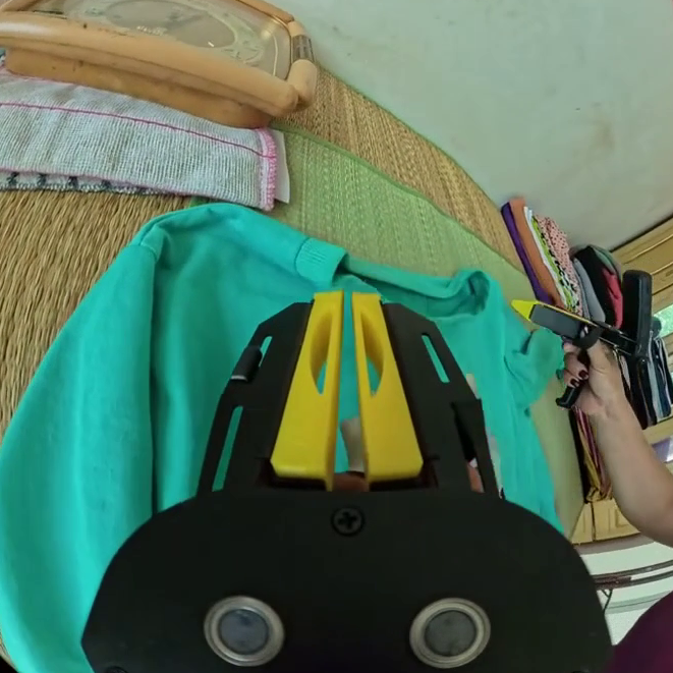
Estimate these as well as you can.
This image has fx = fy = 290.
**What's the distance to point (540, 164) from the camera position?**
Approximately 83.4 cm.

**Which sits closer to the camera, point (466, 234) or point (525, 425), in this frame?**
Point (525, 425).

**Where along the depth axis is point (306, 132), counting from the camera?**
Approximately 37.0 cm.

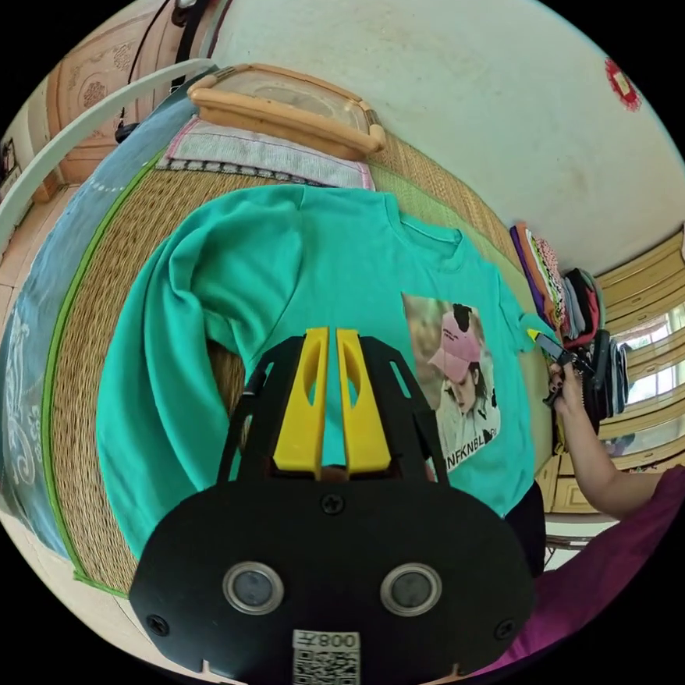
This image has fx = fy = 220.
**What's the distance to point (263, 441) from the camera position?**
Approximately 6.6 cm.

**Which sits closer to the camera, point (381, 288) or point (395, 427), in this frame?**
Point (395, 427).

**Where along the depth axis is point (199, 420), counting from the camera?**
Approximately 16.5 cm.

